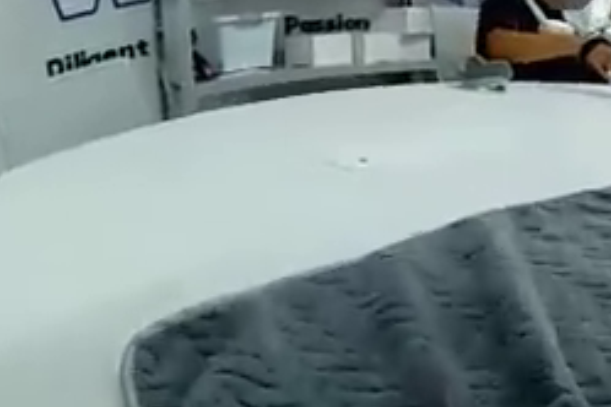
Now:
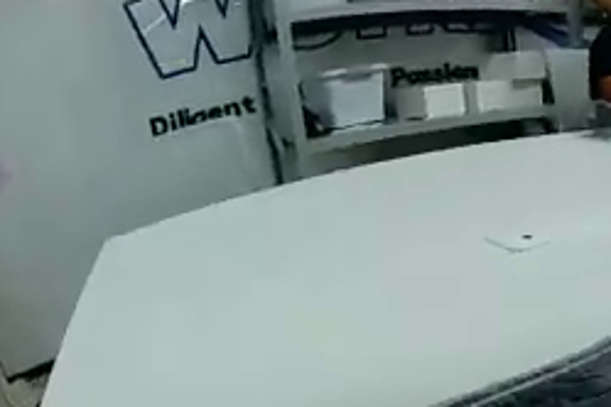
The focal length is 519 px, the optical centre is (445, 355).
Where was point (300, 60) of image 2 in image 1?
[196, 5]
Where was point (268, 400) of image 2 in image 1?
[133, 280]
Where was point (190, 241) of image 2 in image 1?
[78, 171]
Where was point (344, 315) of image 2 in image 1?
[201, 220]
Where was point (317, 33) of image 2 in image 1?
out of view
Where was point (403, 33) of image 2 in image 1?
out of view
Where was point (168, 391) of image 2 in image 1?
[54, 281]
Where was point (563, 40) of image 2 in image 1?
out of view
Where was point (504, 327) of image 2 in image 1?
[327, 226]
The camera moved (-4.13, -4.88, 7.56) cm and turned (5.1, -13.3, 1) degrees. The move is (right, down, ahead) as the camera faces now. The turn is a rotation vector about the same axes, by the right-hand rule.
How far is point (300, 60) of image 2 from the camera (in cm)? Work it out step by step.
In image 1: (196, 5)
Lens distortion: too large to triangulate
Estimated depth ≈ 219.5 cm
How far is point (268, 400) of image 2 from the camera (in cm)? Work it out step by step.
In image 1: (133, 280)
Lens distortion: too large to triangulate
Estimated depth ≈ 31.0 cm
